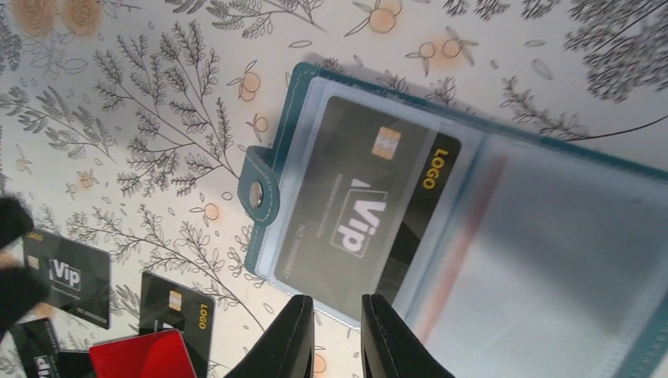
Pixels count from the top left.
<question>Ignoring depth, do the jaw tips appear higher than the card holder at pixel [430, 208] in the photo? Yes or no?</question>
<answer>no</answer>
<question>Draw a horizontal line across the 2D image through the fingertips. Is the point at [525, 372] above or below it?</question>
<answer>below</answer>
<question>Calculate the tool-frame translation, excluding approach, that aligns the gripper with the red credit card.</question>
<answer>11.9 centimetres left; 10.9 centimetres down</answer>
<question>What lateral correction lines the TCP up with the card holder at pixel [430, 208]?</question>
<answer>3.3 centimetres right</answer>
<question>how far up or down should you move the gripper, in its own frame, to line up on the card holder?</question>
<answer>1.1 centimetres up</answer>
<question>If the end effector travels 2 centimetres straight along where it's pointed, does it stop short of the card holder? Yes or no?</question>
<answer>yes</answer>
